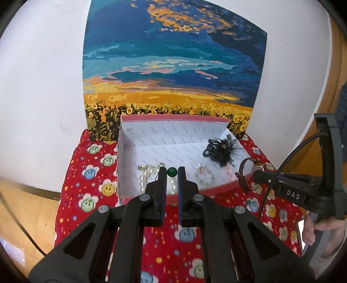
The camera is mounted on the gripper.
Compute the norm of the vector from the black feathered hair clip at [223, 151] to the red cloth at [91, 174]. In centimetres, please. Answer: Around 30.0 centimetres
Kindly provide the distance between the white-lined box at [130, 148] and the sunflower painting at [174, 65]. In centimetres, please. Answer: Around 21.9 centimetres
Has the red cloth at [91, 174] got more than 30 centimetres of space between it and the camera? Answer: No
